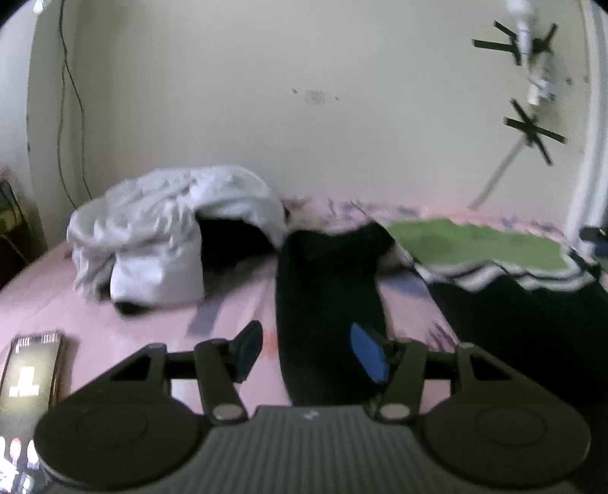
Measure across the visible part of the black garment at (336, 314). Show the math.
Actual size ≈ 10.1 cm
Opposite edges: (276, 309), (384, 318)
Size in the image = √((384 − 276)² + (318 − 309)²) = 108 px
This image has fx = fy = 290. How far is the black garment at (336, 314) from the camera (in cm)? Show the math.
Depth = focal length × actual size / size in the image = 290 × 10.1 / 108 = 27.1 cm
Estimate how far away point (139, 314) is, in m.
0.237
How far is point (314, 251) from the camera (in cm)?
30.6
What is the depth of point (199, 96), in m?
0.449
